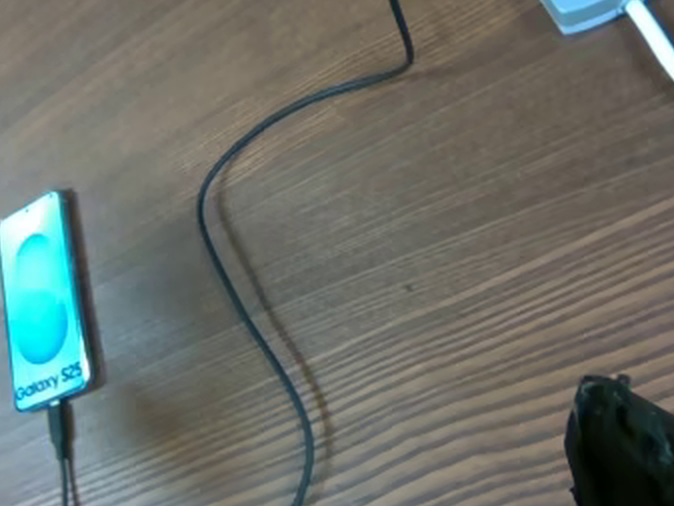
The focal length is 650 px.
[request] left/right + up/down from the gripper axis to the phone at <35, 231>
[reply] 16.7 centimetres left and 17.0 centimetres down
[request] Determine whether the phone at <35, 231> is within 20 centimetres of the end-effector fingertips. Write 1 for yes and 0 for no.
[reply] 0
